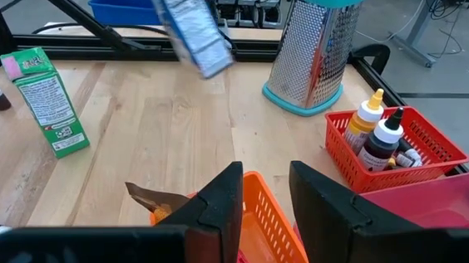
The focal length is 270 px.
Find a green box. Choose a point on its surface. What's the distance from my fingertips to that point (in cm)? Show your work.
Where the fingertips would meet: at (265, 171), depth ≈ 10.9 cm
Green box: at (32, 71), depth ≈ 29.0 cm
Forward = object depth − fingertip depth = 29.0 − 10.9 = 18.1 cm
Right of the fingertips ≈ -23.6 cm
Down from the fingertips ≈ -7.8 cm
Total distance = √(forward² + right² + down²) = √(18.1² + (-23.6)² + (-7.8)²) = 30.7 cm
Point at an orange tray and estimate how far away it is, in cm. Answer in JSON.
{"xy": [272, 248], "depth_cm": 27.6}
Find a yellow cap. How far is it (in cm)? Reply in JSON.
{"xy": [375, 100], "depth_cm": 32.3}
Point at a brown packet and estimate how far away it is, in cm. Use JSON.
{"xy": [159, 202], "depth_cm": 19.5}
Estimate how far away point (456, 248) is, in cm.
3.5
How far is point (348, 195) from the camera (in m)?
0.075
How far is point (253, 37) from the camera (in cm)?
66.1
